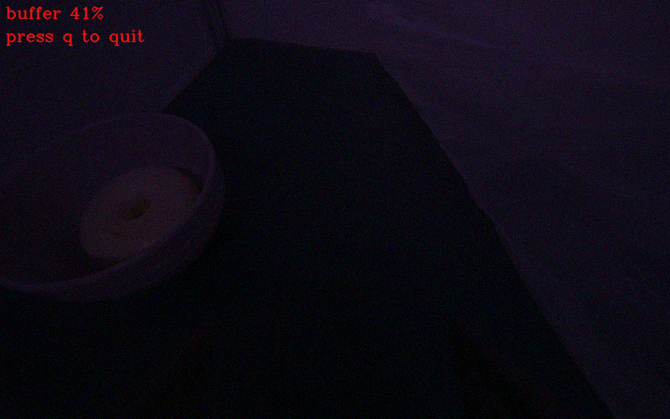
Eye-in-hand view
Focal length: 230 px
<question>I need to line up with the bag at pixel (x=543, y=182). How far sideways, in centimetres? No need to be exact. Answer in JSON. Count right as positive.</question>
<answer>{"right_cm": 19}</answer>
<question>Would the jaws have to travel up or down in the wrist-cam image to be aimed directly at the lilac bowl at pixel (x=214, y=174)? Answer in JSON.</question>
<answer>{"result": "up"}</answer>
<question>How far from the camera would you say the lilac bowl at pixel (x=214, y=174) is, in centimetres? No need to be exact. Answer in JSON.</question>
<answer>{"result_cm": 15}</answer>
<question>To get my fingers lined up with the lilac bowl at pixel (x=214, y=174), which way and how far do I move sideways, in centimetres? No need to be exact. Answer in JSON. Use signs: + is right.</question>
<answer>{"right_cm": -7}</answer>
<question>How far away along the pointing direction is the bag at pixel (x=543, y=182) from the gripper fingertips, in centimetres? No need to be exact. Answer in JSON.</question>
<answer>{"result_cm": 14}</answer>
